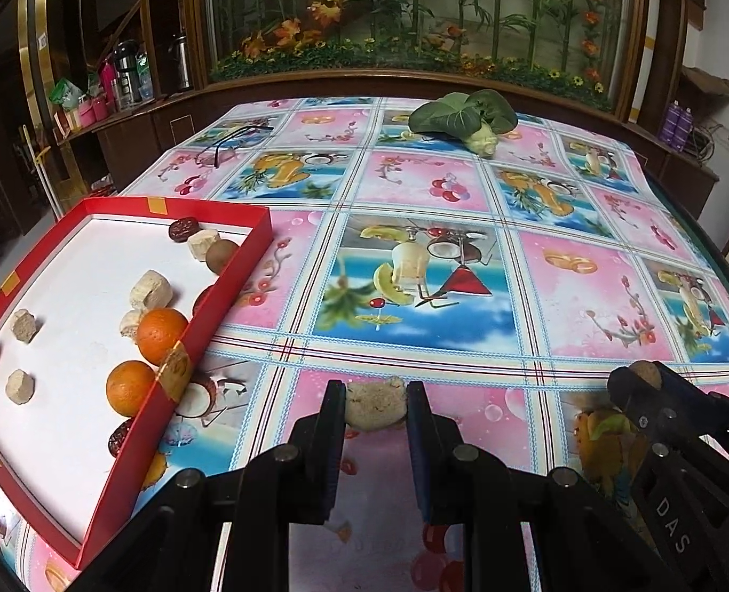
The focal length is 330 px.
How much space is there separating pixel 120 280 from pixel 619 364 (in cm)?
37.2

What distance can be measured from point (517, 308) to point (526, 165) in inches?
10.73

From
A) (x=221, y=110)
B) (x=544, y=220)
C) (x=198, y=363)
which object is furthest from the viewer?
(x=221, y=110)

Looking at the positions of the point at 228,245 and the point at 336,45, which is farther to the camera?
the point at 336,45

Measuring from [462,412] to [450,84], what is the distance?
3.981ft

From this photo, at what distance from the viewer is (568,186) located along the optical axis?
13.39 inches

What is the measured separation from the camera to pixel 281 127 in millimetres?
454

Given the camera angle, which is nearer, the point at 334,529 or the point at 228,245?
the point at 334,529

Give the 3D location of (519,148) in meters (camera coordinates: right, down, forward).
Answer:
(0.226, -0.221, 0.412)

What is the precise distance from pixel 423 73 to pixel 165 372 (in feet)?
4.137

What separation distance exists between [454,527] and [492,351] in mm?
101

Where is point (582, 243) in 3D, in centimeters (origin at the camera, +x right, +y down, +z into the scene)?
(20.1, -5.0, 25.3)

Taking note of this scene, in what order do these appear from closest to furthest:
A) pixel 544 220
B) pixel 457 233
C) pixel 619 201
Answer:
1. pixel 457 233
2. pixel 544 220
3. pixel 619 201

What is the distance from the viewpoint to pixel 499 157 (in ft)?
1.262

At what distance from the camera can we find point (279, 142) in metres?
0.412

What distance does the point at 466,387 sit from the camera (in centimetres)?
16.3

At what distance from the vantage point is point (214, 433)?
14.4 centimetres

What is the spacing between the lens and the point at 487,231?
25.8cm

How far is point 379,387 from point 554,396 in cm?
10.6

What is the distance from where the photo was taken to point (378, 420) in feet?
0.367

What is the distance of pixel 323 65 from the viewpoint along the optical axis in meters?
1.049

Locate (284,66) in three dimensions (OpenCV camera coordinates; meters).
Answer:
(-0.325, -0.917, 1.053)
